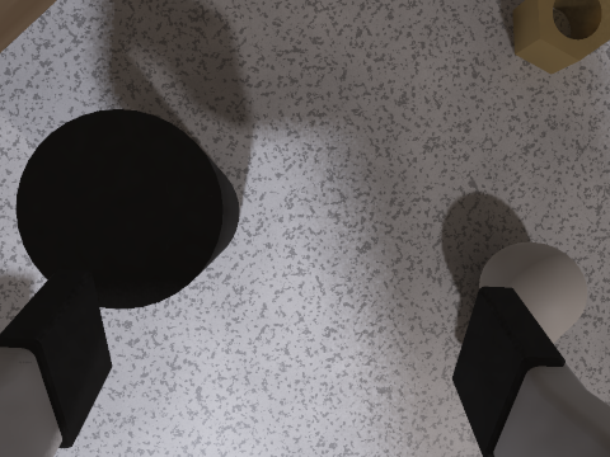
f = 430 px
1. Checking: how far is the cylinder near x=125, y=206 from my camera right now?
3.8in
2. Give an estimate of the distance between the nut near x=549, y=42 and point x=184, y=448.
8.6in
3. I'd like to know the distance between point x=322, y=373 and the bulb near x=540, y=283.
3.6in
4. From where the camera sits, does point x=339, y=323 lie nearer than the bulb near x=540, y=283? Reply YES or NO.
NO
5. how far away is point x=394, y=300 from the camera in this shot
7.2in
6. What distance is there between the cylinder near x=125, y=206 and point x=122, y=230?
0.2in
